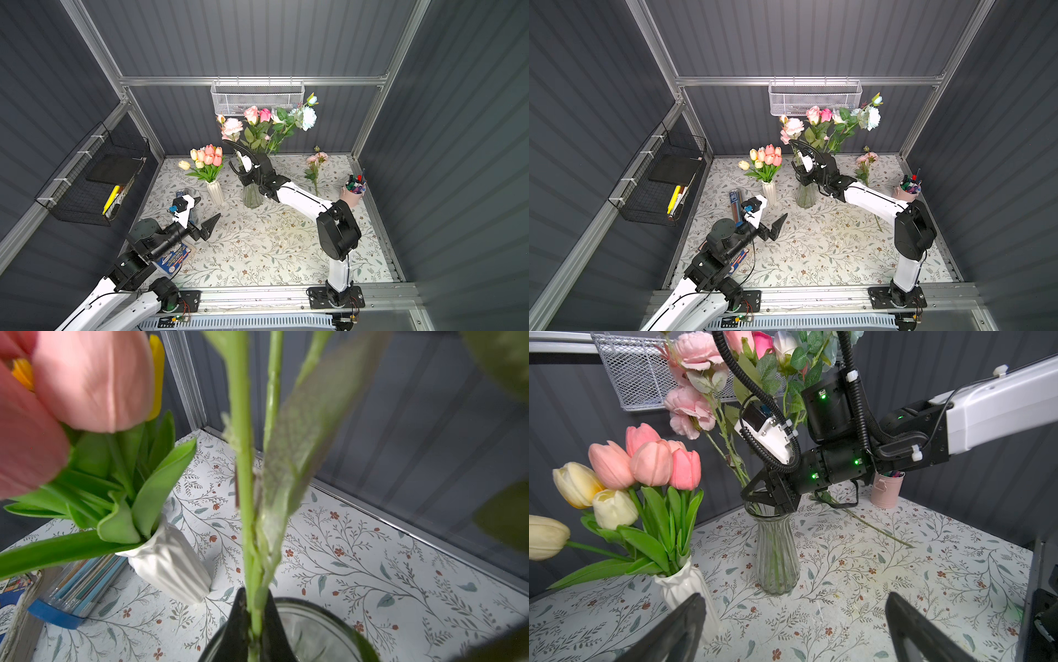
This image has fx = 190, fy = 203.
Q1. Lateral shift needed to align the end effector with the tulips at (652,462)?
A1. 13.8 centimeters to the left

Q2. How much up-down offset separates the tulips at (652,462) from the TCP's approach line in the tool frame?
A2. 3.3 centimeters up

Q3. Is the tulips at (652,462) beyond where the jaws end up after a 18 centimeters advance along their pointing direction?
A3. no

